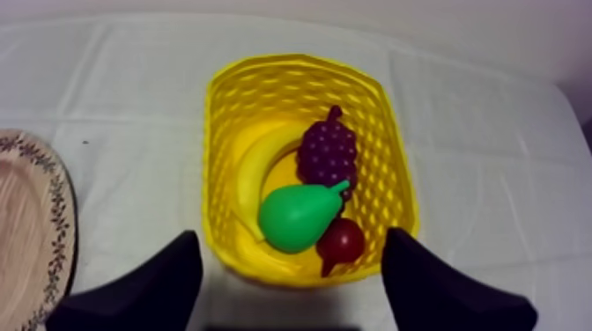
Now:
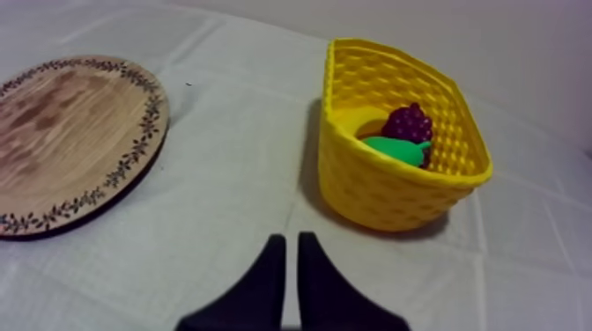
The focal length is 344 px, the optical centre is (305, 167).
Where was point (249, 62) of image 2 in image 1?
[144, 83]
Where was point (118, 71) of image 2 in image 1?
[16, 149]
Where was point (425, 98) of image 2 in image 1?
[346, 99]
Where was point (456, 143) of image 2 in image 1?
[384, 167]
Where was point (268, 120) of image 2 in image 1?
[171, 168]
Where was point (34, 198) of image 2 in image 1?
out of view
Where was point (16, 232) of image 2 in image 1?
out of view
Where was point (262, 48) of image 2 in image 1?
[157, 55]
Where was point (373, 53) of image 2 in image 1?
[270, 65]
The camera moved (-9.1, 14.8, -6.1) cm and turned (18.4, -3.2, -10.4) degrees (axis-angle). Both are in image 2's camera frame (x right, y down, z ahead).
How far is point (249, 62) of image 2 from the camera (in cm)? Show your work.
Match in image 1: (144, 83)
Lens distortion: too large to triangulate
Depth ≈ 49.2 cm
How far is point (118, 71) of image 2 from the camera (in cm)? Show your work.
Match in image 1: (16, 149)
Lens distortion: too large to triangulate
Depth ≈ 40.1 cm
